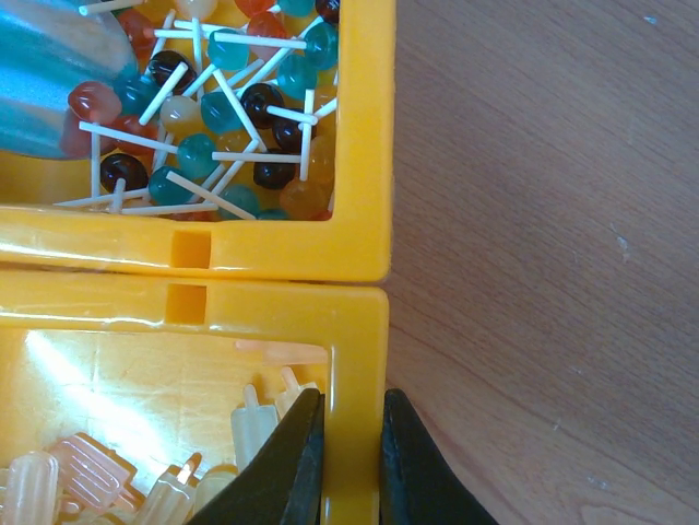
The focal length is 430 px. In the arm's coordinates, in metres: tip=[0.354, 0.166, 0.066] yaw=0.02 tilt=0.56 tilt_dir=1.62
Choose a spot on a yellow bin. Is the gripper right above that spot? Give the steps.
Yellow bin: pixel (139, 363)
Spot straight below the gripper: (354, 413)
Error right in the picture ≈ -0.074 m
Error up in the picture ≈ 0.004 m
Picture right, in the arm's axes = (cos(yaw), sin(yaw)) = (cos(0.02), sin(0.02)) = (1.000, 0.020)
Picture up, in the arm's axes = (-sin(yaw), cos(yaw)) = (-0.020, 1.000)
Move = error right × picture right + error up × picture up = -0.074 × (1.000, 0.020) + 0.004 × (-0.020, 1.000) = (-0.074, 0.003) m
New position = tip + move = (0.354, 0.166) + (-0.074, 0.003) = (0.280, 0.169) m
Distance to move = √((-0.074)² + 0.003²) = 0.074 m
Lined up (within 0.02 m)? 0.074 ≥ 0.02, so no
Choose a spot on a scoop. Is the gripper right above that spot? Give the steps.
Scoop: pixel (63, 48)
Spot straight below the gripper: (354, 413)
Error right in the picture ≈ -0.089 m
Error up in the picture ≈ 0.101 m
Picture right, in the arm's axes = (cos(yaw), sin(yaw)) = (cos(0.02), sin(0.02)) = (1.000, 0.020)
Picture up, in the arm's axes = (-sin(yaw), cos(yaw)) = (-0.020, 1.000)
Move = error right × picture right + error up × picture up = -0.089 × (1.000, 0.020) + 0.101 × (-0.020, 1.000) = (-0.091, 0.099) m
New position = tip + move = (0.354, 0.166) + (-0.091, 0.099) = (0.263, 0.265) m
Distance to move = √((-0.091)² + 0.099²) = 0.134 m
Lined up (within 0.02 m)? 0.134 ≥ 0.02, so no
